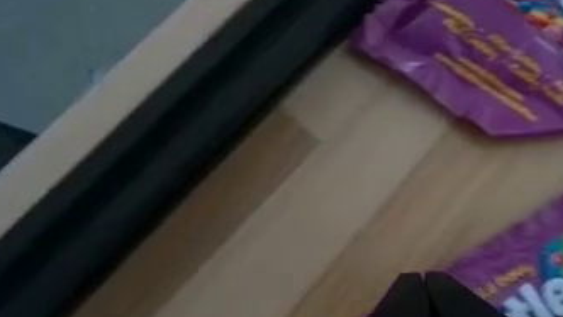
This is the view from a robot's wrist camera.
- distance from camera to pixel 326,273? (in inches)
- Its depth is about 5.8 in.
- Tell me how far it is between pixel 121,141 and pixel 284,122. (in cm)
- Roughly 4.3 cm in a straight line.
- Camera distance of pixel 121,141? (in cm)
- The camera is 13.9 cm from pixel 121,141.
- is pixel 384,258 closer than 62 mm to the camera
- No.
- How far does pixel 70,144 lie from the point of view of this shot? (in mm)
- The depth is 161 mm.
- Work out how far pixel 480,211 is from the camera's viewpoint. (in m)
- Estimated at 0.147 m.
